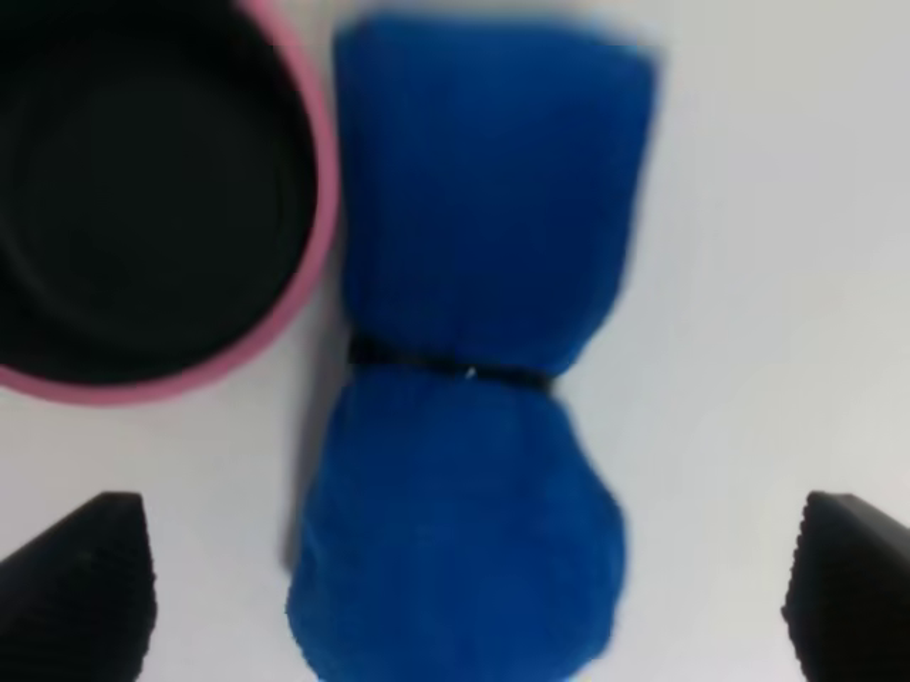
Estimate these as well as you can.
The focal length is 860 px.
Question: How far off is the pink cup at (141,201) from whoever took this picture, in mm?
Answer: 203

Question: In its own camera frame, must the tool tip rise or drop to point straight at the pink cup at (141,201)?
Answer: up

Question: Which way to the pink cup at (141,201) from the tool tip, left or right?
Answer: left

